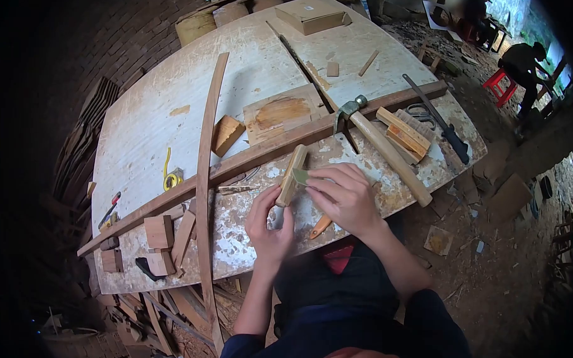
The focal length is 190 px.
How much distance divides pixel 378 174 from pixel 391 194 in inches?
2.28

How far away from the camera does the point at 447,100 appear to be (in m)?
0.446

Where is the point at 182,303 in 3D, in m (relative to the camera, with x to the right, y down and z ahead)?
(-0.797, 0.929, 1.089)

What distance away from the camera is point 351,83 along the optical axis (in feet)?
1.737

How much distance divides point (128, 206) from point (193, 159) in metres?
0.405

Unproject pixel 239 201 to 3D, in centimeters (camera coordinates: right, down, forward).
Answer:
(-11.9, 5.5, 47.8)

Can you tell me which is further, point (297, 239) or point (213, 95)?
point (213, 95)

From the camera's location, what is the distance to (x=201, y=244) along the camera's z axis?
438 mm

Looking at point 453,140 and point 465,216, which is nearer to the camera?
point 453,140

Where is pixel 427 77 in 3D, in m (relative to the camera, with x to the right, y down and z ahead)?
(0.502, -0.371, 0.488)

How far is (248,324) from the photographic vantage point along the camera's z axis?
0.355m

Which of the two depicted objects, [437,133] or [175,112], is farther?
[175,112]

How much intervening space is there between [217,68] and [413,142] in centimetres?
59.2

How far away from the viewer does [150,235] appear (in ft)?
1.525

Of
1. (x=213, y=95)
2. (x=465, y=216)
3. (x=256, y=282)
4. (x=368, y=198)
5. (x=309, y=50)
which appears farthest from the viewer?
(x=465, y=216)

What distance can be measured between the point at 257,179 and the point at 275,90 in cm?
29.6

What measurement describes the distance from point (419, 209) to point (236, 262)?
1234 mm

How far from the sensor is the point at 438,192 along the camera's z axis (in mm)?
1098

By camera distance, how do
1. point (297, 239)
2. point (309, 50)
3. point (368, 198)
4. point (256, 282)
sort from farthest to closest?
point (309, 50)
point (297, 239)
point (256, 282)
point (368, 198)

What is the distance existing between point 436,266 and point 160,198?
157.6 cm

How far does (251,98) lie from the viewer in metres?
0.580

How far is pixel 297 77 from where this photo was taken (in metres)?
0.574

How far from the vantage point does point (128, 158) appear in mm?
683
